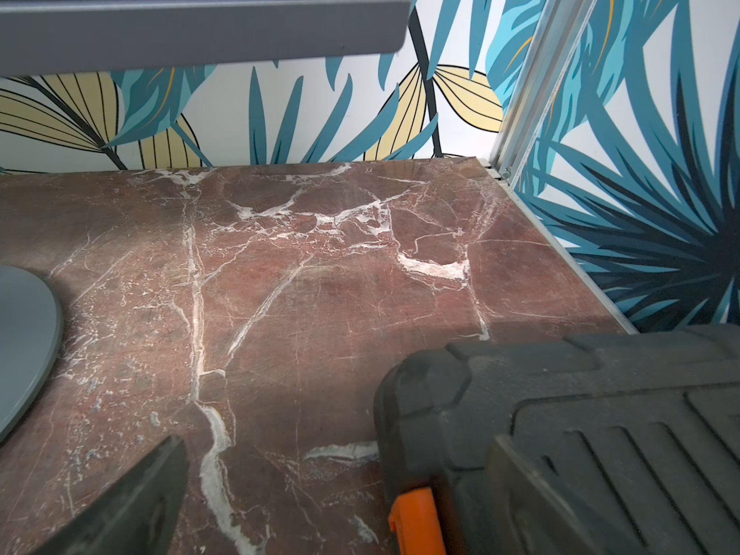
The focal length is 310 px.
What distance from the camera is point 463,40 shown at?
38.0 cm

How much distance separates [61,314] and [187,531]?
170 mm

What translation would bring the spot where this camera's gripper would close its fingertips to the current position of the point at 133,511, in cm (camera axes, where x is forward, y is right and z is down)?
(-2.9, -4.4, 0.1)

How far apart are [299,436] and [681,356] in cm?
19.1

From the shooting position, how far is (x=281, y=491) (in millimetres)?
165

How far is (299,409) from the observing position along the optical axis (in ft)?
0.637

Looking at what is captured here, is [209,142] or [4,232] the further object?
[209,142]

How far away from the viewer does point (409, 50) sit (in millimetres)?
373

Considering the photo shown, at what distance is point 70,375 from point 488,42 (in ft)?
1.671

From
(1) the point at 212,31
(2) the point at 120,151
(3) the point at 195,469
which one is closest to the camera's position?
(1) the point at 212,31

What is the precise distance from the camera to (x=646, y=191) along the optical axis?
316 millimetres

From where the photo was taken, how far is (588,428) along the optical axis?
0.128 metres

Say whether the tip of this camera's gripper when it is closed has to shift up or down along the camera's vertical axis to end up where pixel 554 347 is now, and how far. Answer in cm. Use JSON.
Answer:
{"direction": "up", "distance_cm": 2.0}

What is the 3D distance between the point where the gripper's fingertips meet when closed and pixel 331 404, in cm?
10.8

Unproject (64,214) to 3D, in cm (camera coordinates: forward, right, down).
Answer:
(28.8, -31.6, -6.1)

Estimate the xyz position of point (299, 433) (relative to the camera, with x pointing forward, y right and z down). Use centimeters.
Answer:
(18.5, -4.4, 8.7)

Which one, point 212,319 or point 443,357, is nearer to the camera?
point 443,357

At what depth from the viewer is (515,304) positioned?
0.898 ft

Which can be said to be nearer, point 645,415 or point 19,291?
point 645,415

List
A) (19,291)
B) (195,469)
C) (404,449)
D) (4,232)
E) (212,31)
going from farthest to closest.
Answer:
1. (4,232)
2. (19,291)
3. (195,469)
4. (404,449)
5. (212,31)

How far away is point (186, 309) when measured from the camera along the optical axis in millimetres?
231

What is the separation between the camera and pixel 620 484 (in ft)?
0.384

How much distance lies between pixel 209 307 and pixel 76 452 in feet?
0.361

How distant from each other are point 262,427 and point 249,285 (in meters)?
0.112

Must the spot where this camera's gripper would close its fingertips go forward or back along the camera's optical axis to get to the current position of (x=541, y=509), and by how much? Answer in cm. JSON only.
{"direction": "back", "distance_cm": 1.7}

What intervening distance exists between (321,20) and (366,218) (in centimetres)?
23.2

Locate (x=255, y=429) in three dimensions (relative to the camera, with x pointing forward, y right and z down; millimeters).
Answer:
(183, -69, 86)
